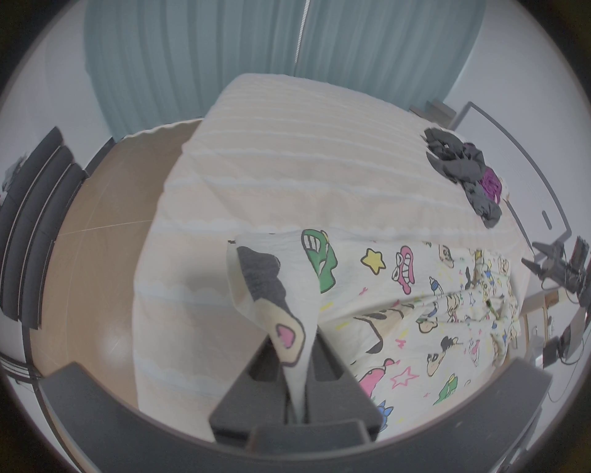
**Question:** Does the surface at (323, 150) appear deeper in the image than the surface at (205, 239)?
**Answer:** yes

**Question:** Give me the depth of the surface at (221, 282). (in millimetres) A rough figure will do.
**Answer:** 142 millimeters

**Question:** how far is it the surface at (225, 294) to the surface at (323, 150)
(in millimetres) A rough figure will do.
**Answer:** 288 millimeters

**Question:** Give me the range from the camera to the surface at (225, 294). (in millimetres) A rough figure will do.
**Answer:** 138 millimeters

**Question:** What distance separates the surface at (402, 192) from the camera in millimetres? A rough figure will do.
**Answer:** 262 millimeters

